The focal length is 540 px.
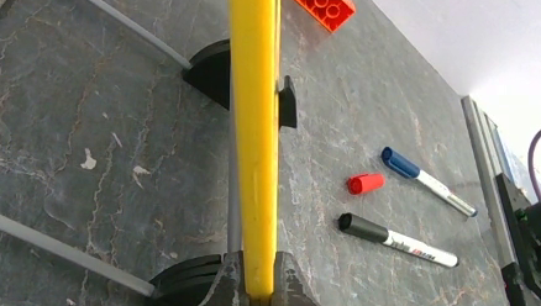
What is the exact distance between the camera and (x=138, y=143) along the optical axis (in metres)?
0.25

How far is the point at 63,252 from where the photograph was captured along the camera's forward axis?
183 mm

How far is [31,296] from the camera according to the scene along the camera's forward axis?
0.17 metres

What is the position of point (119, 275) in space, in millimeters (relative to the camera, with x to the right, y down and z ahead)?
(-55, 45, 191)

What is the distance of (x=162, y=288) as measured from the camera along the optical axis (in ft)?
0.65

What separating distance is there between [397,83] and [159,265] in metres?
0.45

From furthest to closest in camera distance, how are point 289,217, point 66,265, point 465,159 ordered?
point 465,159, point 289,217, point 66,265

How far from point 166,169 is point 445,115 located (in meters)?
0.51

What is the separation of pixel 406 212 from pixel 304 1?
0.755ft

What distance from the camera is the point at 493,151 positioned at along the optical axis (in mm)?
743

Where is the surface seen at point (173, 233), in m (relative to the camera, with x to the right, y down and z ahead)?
(-0.042, 0.035, 0.230)

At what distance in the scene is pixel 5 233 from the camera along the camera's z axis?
176mm

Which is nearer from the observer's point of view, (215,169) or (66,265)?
(66,265)

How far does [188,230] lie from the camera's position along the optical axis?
238 mm

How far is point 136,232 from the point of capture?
0.707ft

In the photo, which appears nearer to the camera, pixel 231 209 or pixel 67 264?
pixel 67 264

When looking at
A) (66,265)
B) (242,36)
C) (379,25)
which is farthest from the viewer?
(379,25)

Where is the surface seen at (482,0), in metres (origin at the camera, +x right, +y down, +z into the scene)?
(0.298, -0.214, 0.769)

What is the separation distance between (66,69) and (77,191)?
66 mm

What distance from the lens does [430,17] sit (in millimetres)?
792

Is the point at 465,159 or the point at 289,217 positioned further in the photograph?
the point at 465,159

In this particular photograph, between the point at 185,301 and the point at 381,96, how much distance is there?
15.23 inches

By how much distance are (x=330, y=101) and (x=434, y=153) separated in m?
0.17
